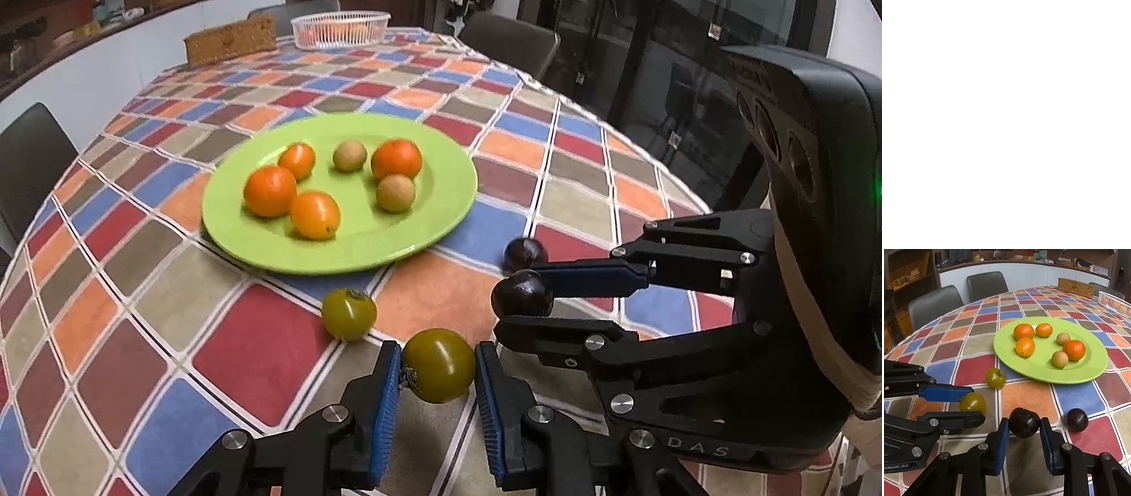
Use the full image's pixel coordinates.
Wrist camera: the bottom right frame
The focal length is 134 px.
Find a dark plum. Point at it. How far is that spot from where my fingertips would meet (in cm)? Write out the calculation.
Where the fingertips would meet: at (1025, 421), depth ≈ 12.9 cm
Dark plum: at (1024, 425), depth ≈ 10.6 cm
Ahead = object depth - fingertip depth = 10.6 - 12.9 = -2.3 cm
Right of the fingertips ≈ -0.1 cm
Down from the fingertips ≈ -0.3 cm
Straight-line distance = √(ahead² + right² + down²) = √((-2.3)² + (-0.1)² + (-0.3)²) = 2.3 cm
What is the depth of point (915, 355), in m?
0.245
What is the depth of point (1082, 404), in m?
0.170
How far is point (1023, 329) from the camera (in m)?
0.229
